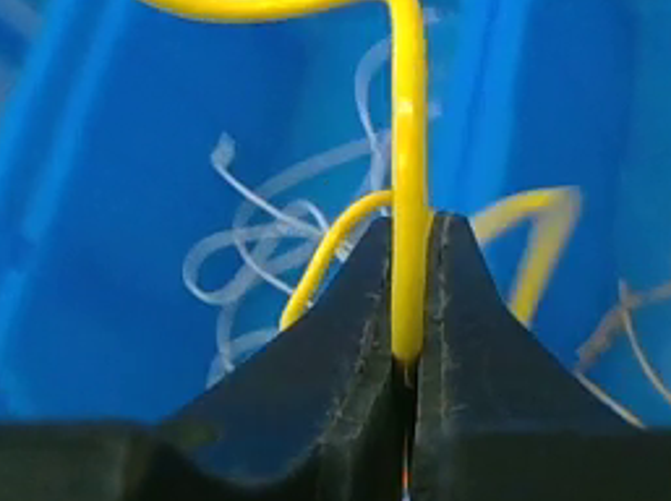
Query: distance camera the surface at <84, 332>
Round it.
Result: 38 centimetres.
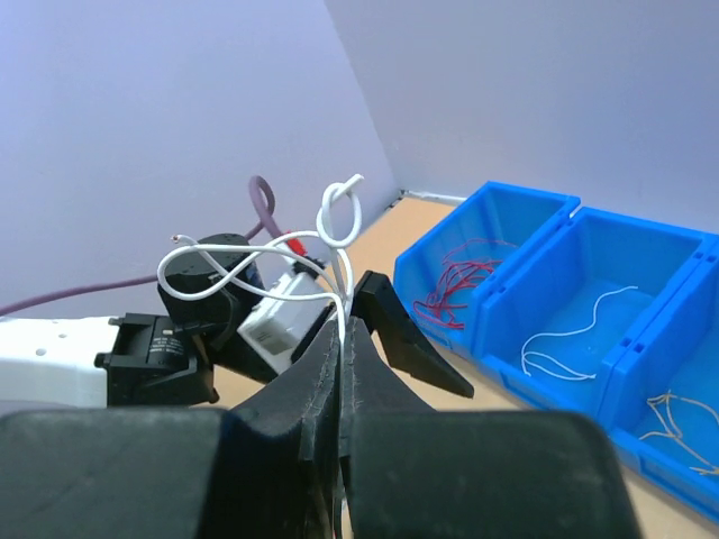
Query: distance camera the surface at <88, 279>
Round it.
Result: 68 centimetres.
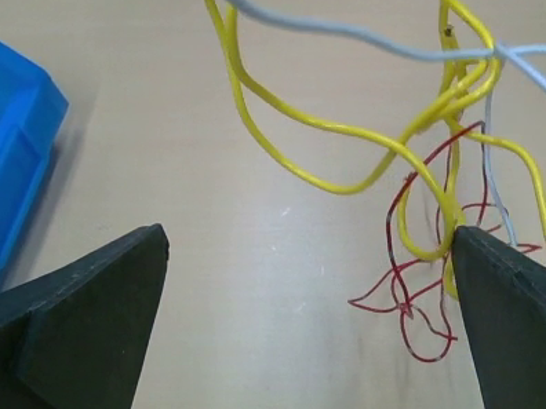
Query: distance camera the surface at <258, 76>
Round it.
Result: 38 centimetres.
